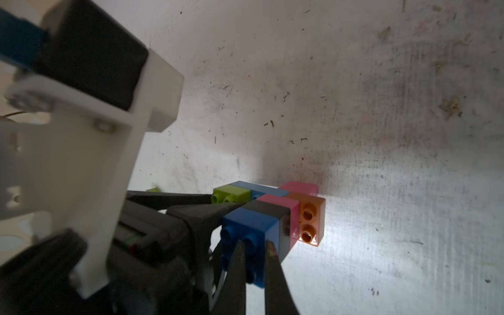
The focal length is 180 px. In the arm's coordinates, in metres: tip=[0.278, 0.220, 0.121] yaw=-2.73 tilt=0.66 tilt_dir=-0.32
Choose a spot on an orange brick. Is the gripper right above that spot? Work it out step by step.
Orange brick: pixel (310, 218)
Spot straight below the gripper: (257, 254)
Offset right in the image ≈ 0.013 m
Offset up in the image ≈ 0.001 m
Image right, in the arm's axes = (cos(yaw), sin(yaw)) = (cos(-2.73), sin(-2.73)) = (-0.916, -0.400)
Image up, in the arm's axes = (-sin(yaw), cos(yaw)) = (0.400, -0.916)
Move = offset right * image right + offset up * image up = 0.013 * (-0.916, -0.400) + 0.001 * (0.400, -0.916) = (-0.012, -0.006) m
Goal = tip + move = (0.278, 0.220) + (-0.012, -0.006) = (0.266, 0.214) m
Length of the move = sqrt((-0.012)^2 + (-0.006)^2) = 0.013 m
Lined up (within 0.02 m)? 0.013 < 0.02, so yes
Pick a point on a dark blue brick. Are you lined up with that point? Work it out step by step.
Dark blue brick: pixel (245, 224)
Spot straight below the gripper: (257, 254)
Offset right in the image ≈ -0.007 m
Offset up in the image ≈ 0.014 m
Image right, in the arm's axes = (cos(yaw), sin(yaw)) = (cos(-2.73), sin(-2.73)) = (-0.916, -0.400)
Image up, in the arm's axes = (-sin(yaw), cos(yaw)) = (0.400, -0.916)
Move = offset right * image right + offset up * image up = -0.007 * (-0.916, -0.400) + 0.014 * (0.400, -0.916) = (0.012, -0.010) m
Goal = tip + move = (0.278, 0.220) + (0.012, -0.010) = (0.290, 0.210) m
Length of the move = sqrt(0.012^2 + (-0.010)^2) = 0.016 m
Lined up (within 0.02 m)? 0.016 < 0.02, so yes
